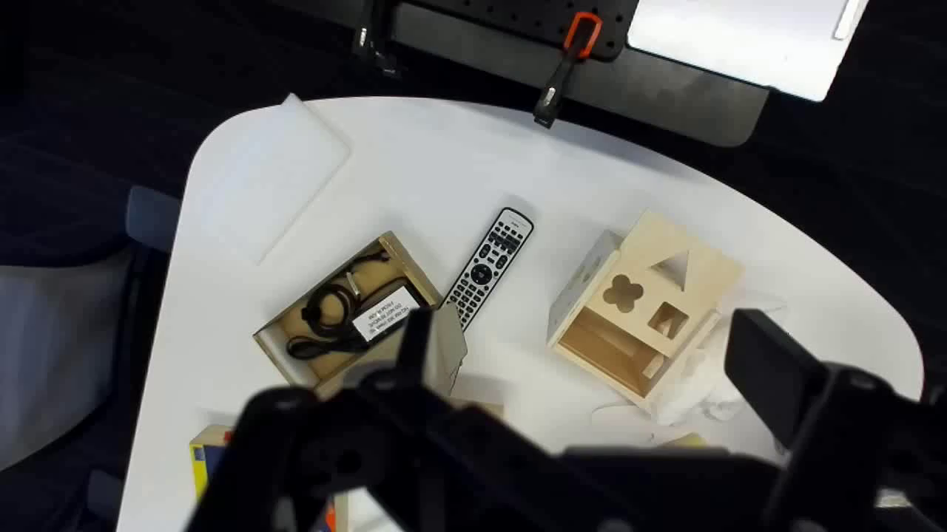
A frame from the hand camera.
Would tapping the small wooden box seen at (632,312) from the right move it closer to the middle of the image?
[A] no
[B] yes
[B] yes
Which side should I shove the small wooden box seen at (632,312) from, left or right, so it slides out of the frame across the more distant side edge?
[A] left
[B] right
[B] right
